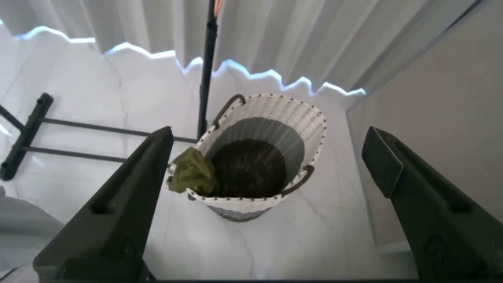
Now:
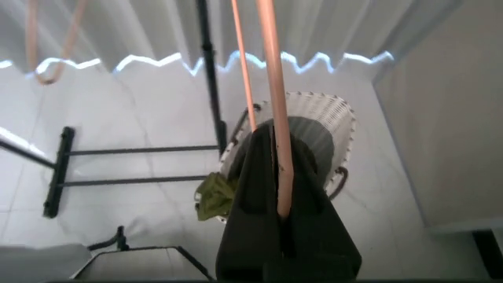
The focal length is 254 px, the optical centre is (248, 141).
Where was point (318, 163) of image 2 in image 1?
[288, 169]
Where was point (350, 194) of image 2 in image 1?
[313, 206]
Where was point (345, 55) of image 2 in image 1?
[325, 83]
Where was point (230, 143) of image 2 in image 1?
[212, 126]
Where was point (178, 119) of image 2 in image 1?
[161, 109]
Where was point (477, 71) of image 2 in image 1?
[430, 110]
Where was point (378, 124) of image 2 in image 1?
[345, 148]
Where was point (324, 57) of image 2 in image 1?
[307, 82]
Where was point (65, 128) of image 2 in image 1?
[44, 94]
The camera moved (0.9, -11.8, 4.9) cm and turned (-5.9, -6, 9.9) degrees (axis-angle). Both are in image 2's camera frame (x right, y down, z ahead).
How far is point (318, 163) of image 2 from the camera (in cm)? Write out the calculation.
In image 1: (288, 169)
Lens distortion: small
With the camera's turn undone = (288, 169) rotated by (5.9, 6, -9.9) degrees = (318, 133)
Shift in y = 133 - 163 = -30 px
Pixels from centre = 133 - 141 = -8 px
Depth = (focal length * move down - pixels from centre * move ahead) / shift = (254 * (-11.8) - (-8) * 4.9) / (-30) = (-2997.2 - (-39.2)) / (-30) = -2958 / (-30) = 98.6 cm
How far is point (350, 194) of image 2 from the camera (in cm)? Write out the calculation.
In image 1: (313, 206)
Lens distortion: small
With the camera's turn undone = (313, 206) rotated by (5.9, 6, -9.9) degrees = (349, 166)
Shift in y = 166 - 194 = -28 px
Pixels from centre = 166 - 141 = 25 px
Depth = (focal length * move down - pixels from centre * move ahead) / shift = (254 * (-11.8) - 25 * 4.9) / (-28) = (-2997.2 - 122.5) / (-28) = -3119.7 / (-28) = 111.4 cm
